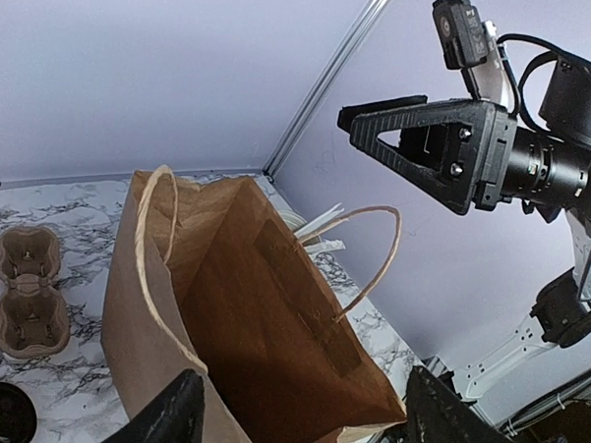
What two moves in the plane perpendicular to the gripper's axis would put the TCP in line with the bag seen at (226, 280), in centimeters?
8.3 cm to the left, then 12.5 cm down
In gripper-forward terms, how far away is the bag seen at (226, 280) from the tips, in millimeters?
226 mm
